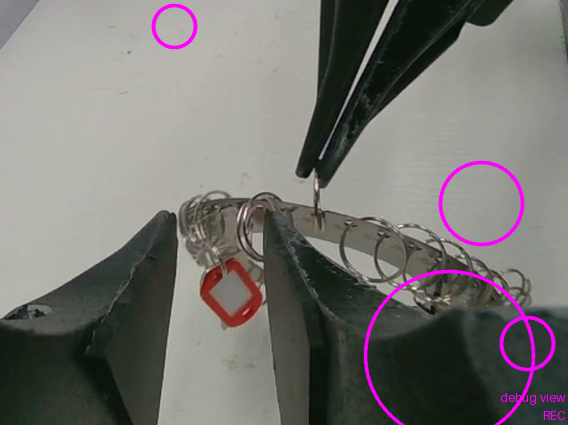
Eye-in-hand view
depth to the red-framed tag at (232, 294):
196 mm.
